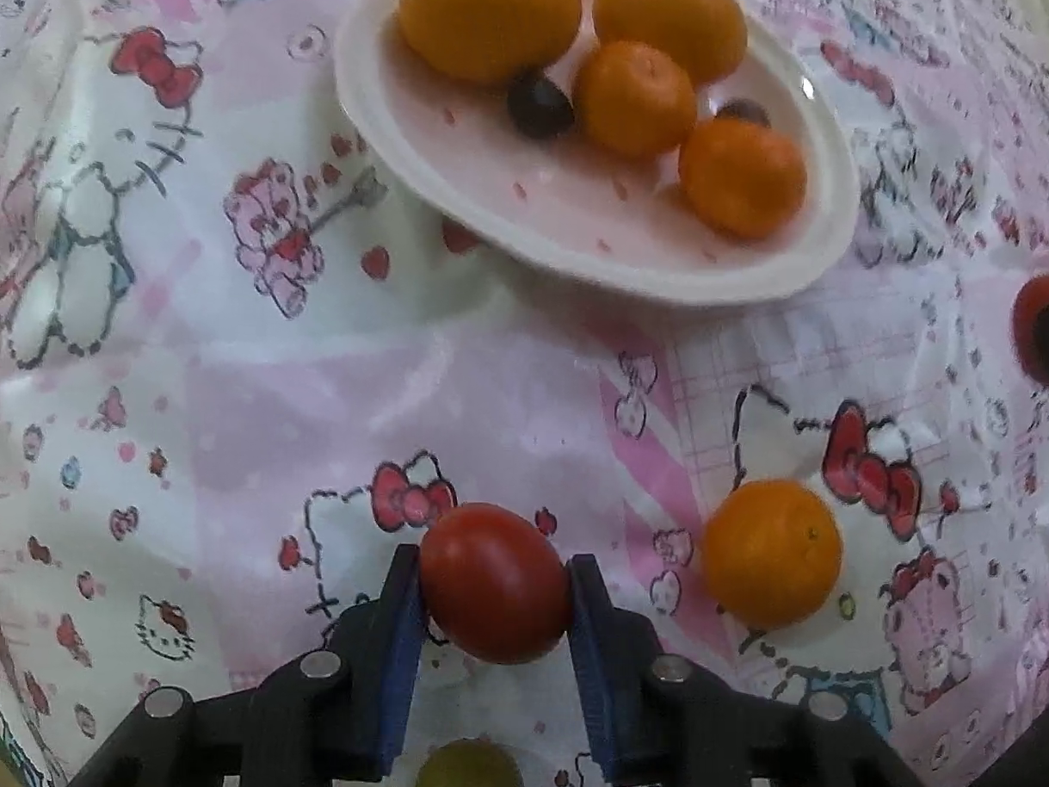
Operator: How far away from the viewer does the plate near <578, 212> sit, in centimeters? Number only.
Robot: 15.9
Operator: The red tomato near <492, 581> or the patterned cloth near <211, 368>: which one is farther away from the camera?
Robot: patterned cloth
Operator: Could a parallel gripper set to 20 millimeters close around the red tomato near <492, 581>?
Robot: nope
